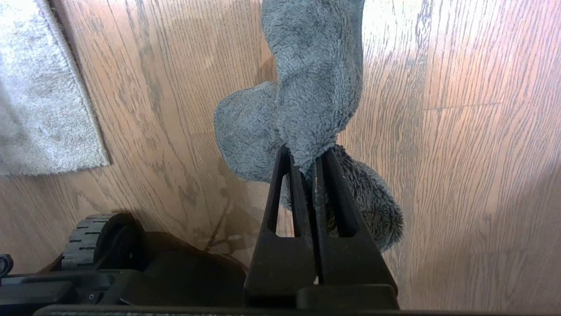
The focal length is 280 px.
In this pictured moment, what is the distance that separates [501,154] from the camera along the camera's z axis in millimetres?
486

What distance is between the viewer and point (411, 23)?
406mm

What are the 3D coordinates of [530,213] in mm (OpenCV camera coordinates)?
(482, 113, 533)

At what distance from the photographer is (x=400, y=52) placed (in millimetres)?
422

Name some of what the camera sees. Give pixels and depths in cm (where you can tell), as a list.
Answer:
- cloth (307,79)
- ribbed wheel (90,239): 43.5 cm
- floor (460,131): 47.1 cm

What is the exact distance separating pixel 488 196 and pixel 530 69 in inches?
8.92

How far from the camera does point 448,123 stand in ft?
1.526

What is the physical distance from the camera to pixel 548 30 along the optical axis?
41.2 cm

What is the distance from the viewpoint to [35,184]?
0.510m

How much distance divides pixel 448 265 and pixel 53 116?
30.89 inches

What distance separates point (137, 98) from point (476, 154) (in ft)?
1.900

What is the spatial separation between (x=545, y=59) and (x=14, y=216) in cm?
96.3

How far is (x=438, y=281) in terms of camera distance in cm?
60.1

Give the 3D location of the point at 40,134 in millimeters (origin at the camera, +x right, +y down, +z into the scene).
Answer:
(-393, -35, 456)

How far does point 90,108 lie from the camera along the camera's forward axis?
0.450 meters

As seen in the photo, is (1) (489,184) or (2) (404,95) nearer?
(2) (404,95)

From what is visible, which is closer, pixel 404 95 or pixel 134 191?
pixel 404 95
